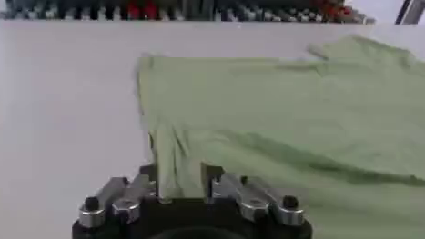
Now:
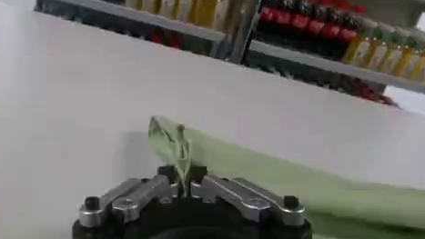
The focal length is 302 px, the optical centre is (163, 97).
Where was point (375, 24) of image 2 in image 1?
out of view
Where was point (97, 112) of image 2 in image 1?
[136, 89]
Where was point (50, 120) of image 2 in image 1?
[110, 103]
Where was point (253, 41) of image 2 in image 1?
out of view
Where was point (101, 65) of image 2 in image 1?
[118, 53]
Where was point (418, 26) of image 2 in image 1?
out of view
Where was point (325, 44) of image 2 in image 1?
out of view
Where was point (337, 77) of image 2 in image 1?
out of view
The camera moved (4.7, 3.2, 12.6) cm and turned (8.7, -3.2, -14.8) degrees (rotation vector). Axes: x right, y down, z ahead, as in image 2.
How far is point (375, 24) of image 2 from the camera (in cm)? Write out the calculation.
Same point in image 1: out of view, so can't triangulate
Depth by eye ≈ 124.2 cm
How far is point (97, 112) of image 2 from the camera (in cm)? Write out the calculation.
Same point in image 1: (136, 89)
Lens distortion: small
With the camera's turn undone = (136, 89) rotated by (-8.7, 3.2, 14.8) degrees = (150, 130)
Disparity in x = 150 - 97 = 53 px
Pixels from centre = 150 - 163 = -13 px
Depth = (focal length * move right - pixels from centre * move ahead) / disparity = (302 * 4.7 - (-13) * 12.6) / 53 = (1419.4 - (-163.8)) / 53 = 1583.2 / 53 = 29.9 cm
